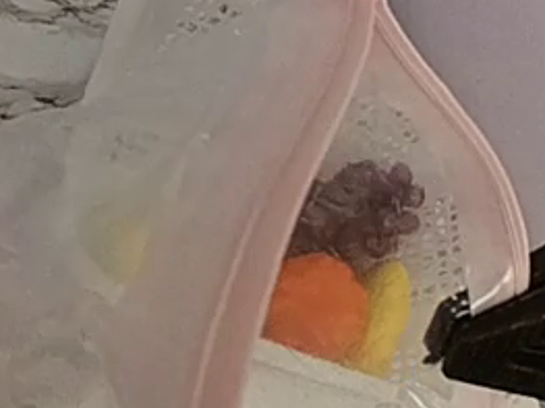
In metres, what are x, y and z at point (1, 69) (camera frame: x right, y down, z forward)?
(-0.194, -0.096, 0.468)

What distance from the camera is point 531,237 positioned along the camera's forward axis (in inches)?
28.61

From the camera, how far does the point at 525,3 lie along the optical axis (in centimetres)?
69.2

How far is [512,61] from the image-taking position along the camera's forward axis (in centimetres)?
71.6

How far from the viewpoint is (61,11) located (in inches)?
20.53

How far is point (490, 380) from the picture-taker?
0.159 m

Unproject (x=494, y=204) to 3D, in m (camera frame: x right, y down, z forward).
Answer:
(0.049, 0.000, 0.148)

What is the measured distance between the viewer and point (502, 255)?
0.496ft

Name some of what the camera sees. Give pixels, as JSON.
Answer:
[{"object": "stiffer zipper", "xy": [239, 307]}]

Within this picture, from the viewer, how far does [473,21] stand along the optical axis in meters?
0.743

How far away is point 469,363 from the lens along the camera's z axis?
154 mm
